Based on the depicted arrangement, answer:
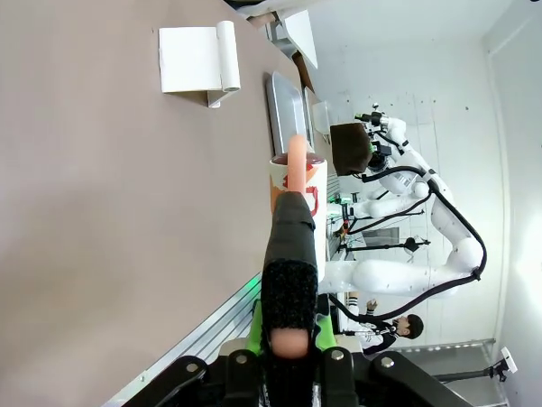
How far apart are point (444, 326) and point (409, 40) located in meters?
3.740

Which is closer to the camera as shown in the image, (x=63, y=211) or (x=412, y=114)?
(x=63, y=211)

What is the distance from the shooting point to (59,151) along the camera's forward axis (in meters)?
0.262

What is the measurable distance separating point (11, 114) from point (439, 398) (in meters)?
0.331

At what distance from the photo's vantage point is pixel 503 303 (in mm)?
3362

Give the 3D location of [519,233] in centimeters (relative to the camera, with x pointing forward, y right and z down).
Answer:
(293.2, 279.3, 31.3)

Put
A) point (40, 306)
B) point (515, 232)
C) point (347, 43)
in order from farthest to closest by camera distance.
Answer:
point (347, 43) > point (515, 232) > point (40, 306)

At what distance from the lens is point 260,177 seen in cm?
73.7

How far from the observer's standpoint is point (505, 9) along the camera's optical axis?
2.318 meters

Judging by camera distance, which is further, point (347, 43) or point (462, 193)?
point (347, 43)

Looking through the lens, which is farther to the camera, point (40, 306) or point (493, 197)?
point (493, 197)

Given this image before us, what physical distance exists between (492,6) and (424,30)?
0.973 meters

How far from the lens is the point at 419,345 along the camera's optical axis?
392.6cm

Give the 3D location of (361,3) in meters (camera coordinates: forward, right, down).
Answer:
(2.933, 0.959, -2.122)

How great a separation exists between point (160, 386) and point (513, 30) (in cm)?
377.8

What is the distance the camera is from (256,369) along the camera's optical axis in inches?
3.82

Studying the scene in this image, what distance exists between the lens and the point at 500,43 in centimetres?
267.9

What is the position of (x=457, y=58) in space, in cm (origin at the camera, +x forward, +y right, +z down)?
(330.7, 230.0, -179.9)

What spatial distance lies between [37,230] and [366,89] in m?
4.126

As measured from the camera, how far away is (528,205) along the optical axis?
8.742 ft

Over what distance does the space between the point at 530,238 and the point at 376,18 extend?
2916 millimetres

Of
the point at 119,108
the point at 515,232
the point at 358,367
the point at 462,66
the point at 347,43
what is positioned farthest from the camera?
the point at 347,43

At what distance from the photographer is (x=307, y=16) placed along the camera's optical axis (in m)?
1.606
